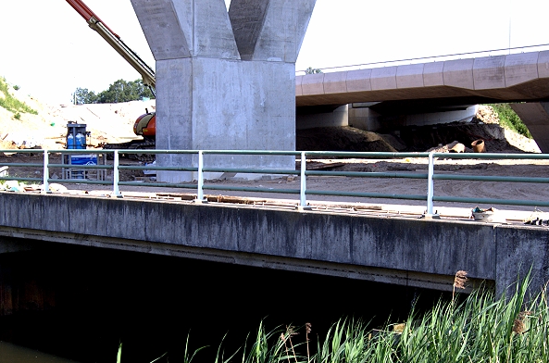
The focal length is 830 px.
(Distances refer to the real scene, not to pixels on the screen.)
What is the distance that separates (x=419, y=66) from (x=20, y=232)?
22929 mm

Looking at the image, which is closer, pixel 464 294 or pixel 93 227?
pixel 464 294

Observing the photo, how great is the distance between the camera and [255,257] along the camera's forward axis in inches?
431

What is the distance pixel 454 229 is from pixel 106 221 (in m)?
5.93

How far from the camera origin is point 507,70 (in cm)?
3139

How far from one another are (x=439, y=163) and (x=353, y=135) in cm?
2207

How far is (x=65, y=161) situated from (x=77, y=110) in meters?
40.1

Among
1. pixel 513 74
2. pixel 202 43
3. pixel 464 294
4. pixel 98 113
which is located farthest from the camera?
pixel 98 113

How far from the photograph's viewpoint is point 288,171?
1090cm

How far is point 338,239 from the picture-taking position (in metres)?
9.74

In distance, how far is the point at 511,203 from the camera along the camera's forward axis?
8.36 metres

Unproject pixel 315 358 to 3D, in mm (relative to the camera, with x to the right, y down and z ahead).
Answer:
(319, 1390, 6509)

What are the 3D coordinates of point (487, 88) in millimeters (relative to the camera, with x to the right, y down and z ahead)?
(8122, -3542, 32281)

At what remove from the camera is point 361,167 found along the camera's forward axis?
23126 millimetres

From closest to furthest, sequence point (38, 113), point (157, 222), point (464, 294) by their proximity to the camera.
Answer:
1. point (464, 294)
2. point (157, 222)
3. point (38, 113)

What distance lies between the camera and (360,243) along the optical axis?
9543mm

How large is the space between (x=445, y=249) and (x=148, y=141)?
2030cm

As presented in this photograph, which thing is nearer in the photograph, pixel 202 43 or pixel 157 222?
pixel 157 222

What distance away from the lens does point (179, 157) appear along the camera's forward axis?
17826mm

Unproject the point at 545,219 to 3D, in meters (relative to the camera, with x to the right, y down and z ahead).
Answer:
(2.75, 0.38, 8.54)

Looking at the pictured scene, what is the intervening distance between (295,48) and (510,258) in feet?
37.6

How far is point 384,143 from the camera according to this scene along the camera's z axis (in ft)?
145

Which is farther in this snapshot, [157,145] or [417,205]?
[157,145]
